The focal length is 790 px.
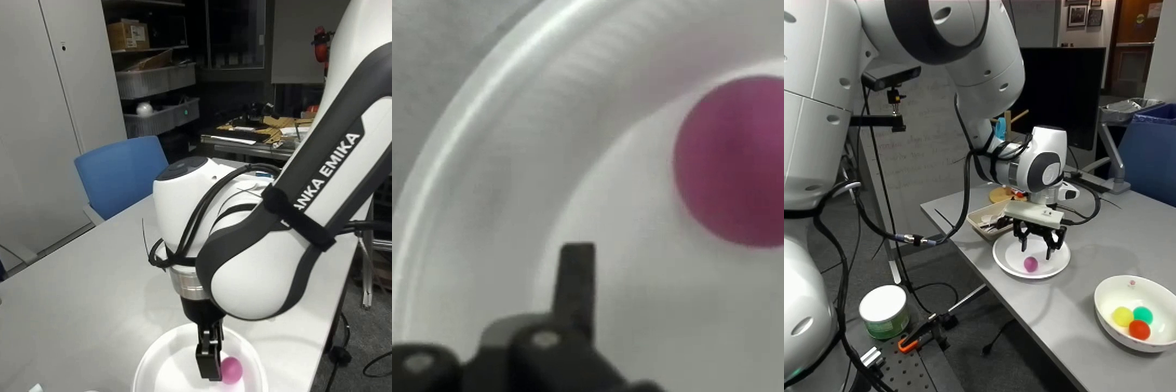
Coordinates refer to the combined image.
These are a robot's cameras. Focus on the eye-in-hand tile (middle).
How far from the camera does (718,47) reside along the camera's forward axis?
190 mm

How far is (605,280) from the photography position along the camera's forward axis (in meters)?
0.21

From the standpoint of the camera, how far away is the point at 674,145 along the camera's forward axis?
7.96 inches

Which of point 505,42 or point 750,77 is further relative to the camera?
point 750,77

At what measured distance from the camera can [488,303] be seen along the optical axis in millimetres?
204

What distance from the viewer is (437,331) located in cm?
19.5

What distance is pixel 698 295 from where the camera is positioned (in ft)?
0.70

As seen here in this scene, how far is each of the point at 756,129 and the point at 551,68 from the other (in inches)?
2.05

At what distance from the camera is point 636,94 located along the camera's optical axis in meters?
0.19

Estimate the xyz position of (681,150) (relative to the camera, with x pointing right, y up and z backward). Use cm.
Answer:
(2.4, 1.1, -19.8)

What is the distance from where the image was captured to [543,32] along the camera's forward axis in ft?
0.56

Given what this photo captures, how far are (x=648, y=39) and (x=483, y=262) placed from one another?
0.07m

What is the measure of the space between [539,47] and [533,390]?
3.38 inches

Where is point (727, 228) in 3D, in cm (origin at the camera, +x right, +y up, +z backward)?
(3.6, -0.8, -20.2)

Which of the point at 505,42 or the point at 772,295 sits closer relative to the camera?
the point at 505,42

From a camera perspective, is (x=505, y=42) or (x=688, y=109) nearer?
(x=505, y=42)

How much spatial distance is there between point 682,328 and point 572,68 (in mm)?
81
